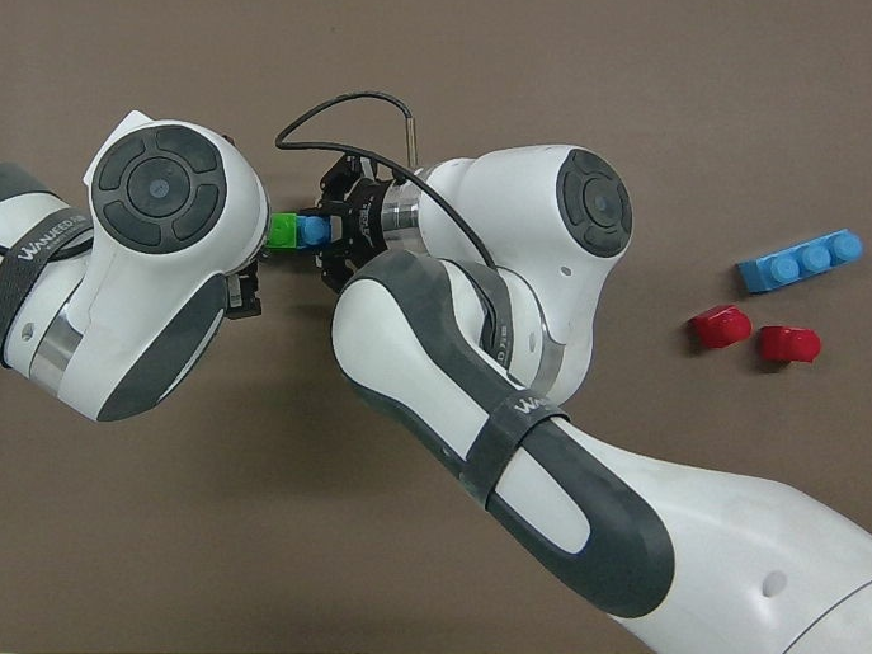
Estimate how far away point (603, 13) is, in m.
0.882
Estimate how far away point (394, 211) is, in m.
0.650
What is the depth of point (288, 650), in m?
0.812
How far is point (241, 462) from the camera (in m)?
0.834
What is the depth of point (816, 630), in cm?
36.3
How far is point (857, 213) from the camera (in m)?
0.851
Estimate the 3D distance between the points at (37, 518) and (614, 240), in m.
0.598
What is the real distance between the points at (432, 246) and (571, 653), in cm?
45.8
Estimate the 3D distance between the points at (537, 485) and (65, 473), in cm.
55.0
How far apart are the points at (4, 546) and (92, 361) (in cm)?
45.6
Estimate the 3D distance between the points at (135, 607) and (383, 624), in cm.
23.4
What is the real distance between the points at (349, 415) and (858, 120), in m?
0.589
